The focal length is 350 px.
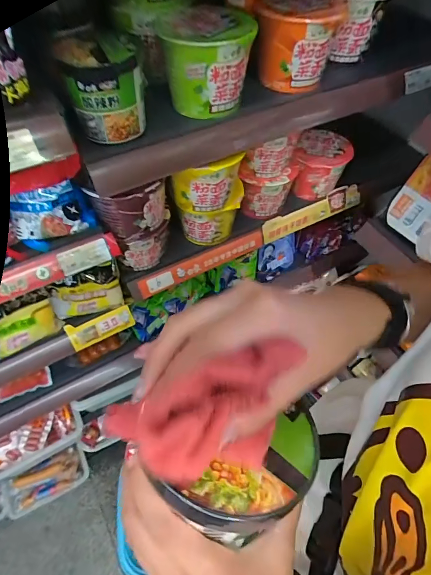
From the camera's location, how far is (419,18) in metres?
0.726

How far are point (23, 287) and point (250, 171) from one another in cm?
47.1

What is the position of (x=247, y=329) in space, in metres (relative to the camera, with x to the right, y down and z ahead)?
(0.017, 0.021, 0.180)

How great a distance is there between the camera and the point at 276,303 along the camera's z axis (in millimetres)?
189

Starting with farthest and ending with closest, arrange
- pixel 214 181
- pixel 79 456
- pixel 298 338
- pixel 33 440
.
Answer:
pixel 79 456 → pixel 33 440 → pixel 214 181 → pixel 298 338

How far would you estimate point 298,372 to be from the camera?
0.629 feet

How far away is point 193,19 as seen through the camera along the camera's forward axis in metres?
0.540

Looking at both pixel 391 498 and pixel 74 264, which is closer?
pixel 391 498

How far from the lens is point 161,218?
630 mm

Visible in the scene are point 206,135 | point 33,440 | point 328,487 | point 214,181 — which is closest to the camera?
point 328,487

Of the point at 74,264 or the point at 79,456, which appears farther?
the point at 79,456

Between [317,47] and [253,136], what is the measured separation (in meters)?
0.167

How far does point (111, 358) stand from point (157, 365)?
2.671 ft

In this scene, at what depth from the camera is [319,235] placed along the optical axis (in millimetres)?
1068

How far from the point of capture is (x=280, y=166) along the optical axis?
0.725 metres

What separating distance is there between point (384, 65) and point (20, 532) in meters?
1.702

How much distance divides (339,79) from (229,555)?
765mm

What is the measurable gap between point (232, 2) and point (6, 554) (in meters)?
1.675

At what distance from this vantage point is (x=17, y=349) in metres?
0.674

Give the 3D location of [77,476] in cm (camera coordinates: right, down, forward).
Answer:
(-43.2, 59.2, 110.2)

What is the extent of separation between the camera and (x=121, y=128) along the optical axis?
0.491m

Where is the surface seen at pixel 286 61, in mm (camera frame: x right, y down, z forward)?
(120, -383, 596)
